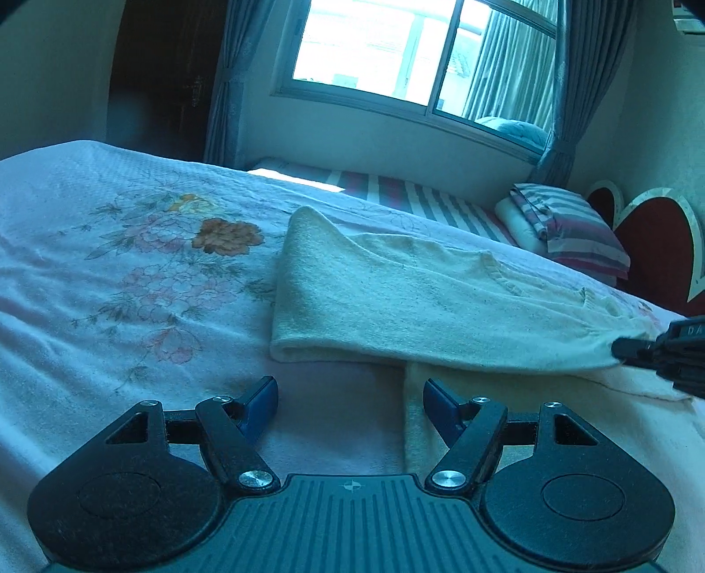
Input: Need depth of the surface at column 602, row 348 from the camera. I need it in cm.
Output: Relative to the camera, the surface at column 602, row 348 sits at a depth of 19.3 cm.
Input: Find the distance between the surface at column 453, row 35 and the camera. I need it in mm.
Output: In camera coordinates, the surface at column 453, row 35 has a depth of 1341 mm.
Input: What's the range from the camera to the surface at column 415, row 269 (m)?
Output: In camera coordinates, the surface at column 415, row 269 has a depth of 0.235 m.
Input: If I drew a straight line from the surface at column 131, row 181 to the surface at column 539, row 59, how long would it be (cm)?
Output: The 3D distance between the surface at column 131, row 181 and the surface at column 539, row 59 comes to 314.9 cm.
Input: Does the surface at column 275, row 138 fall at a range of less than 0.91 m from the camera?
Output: No
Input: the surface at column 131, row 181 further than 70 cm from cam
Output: No
